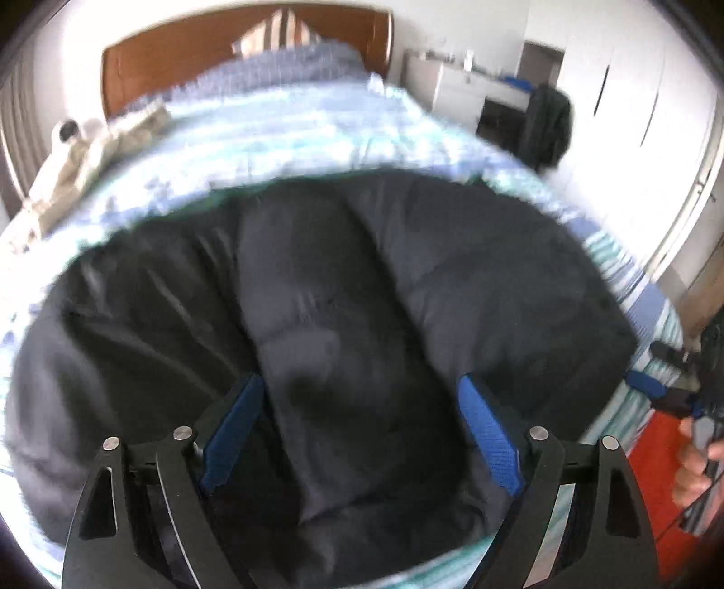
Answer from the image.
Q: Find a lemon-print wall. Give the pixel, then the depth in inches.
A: There isn't a lemon-print wall in this view.
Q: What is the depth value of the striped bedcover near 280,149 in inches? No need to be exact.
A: 18in.
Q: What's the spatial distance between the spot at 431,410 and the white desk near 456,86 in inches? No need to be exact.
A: 72in.
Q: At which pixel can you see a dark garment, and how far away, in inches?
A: 547,122, 51in
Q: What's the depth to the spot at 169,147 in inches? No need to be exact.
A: 19in.
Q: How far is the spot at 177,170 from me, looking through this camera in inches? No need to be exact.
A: 15in.
